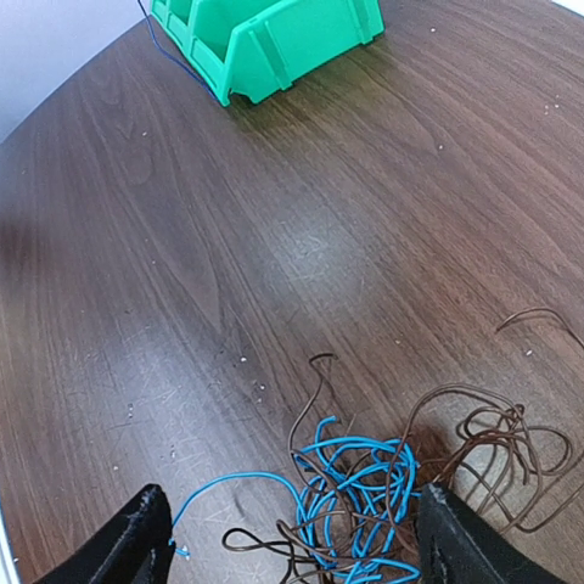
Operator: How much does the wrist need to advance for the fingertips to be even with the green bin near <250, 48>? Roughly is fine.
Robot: The green bin near <250, 48>: 28cm.
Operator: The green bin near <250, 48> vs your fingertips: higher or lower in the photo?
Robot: The green bin near <250, 48> is higher in the photo.
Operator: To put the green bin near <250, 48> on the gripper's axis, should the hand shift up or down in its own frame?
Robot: Move the gripper up.
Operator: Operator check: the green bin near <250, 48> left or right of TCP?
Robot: Should be left.
